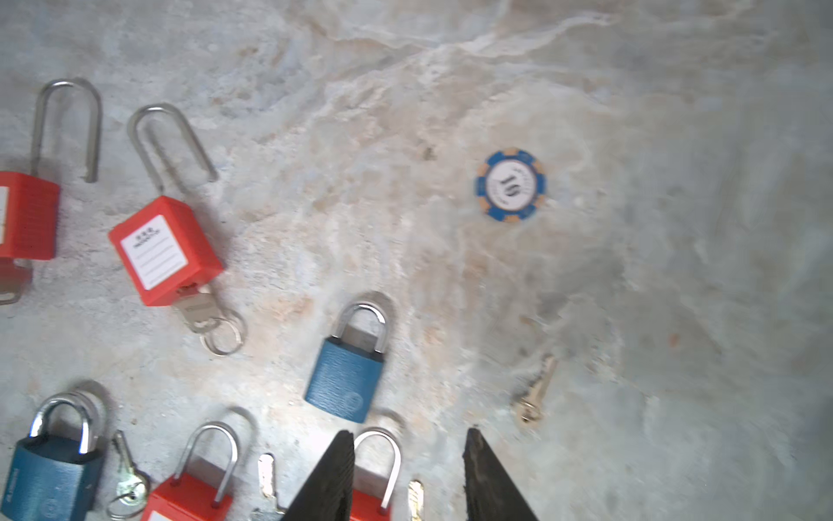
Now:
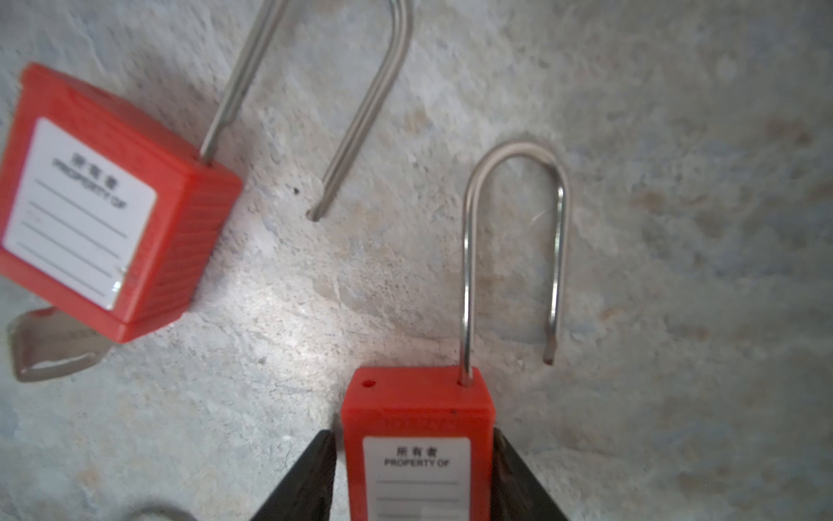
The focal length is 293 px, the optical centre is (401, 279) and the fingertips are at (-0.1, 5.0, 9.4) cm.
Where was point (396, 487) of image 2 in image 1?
[145, 256]
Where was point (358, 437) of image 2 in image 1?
[118, 242]
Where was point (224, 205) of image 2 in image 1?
[51, 194]
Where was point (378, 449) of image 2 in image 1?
[129, 242]
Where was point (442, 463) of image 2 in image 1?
[157, 232]
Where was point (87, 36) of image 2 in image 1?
out of view
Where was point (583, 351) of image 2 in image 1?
[230, 173]
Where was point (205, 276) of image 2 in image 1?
[57, 236]
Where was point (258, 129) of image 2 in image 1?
[59, 163]
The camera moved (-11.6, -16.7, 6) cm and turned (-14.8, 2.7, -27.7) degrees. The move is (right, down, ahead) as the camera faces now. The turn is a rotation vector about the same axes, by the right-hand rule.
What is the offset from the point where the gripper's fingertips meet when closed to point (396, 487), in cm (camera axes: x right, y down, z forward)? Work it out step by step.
Same point in image 1: (145, 256)
Lens distortion: small
With the camera's turn undone = (145, 256) rotated by (14.8, -2.7, 27.7) degrees = (154, 33)
Disparity in y = 33 − 487 = -454 px
Pixels from centre = 33 − 279 = -246 px
Depth = (focal length × move down − pixels from centre × move ahead) / disparity = (293 × (-16.7) − (-246) × 6) / (-454) = (-4893.1 − (-1476)) / (-454) = -3417.1 / (-454) = 7.5 cm
Right of the camera ≈ -0.1 cm
Down from the camera ≈ 5.0 cm
From the fingertips = (right, down, depth) − fingertips = (-0.1, 5.0, 7.5) − (-0.1, 5.0, 9.4) = (0.0, 0.0, -1.9) cm
Between the fingers? yes
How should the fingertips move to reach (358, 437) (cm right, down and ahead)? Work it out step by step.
Same point in image 1: (118, 242)
Lens distortion: small
With the camera's turn undone = (118, 242) rotated by (14.8, -2.7, 27.7) degrees = (127, -3)
Disparity in y = -3 − 437 = -440 px
Pixels from centre = -3 − 279 = -282 px
Depth = (focal length × move down − pixels from centre × move ahead) / disparity = (293 × (-16.7) − (-282) × 6) / (-440) = (-4893.1 − (-1692)) / (-440) = -3201.1 / (-440) = 7.3 cm
Right of the camera ≈ -1.1 cm
Down from the camera ≈ 3.6 cm
From the fingertips = (right, down, depth) − fingertips = (-1.1, 3.6, 7.3) − (-0.1, 5.0, 9.4) = (-1.0, -1.4, -2.1) cm
Between the fingers? no
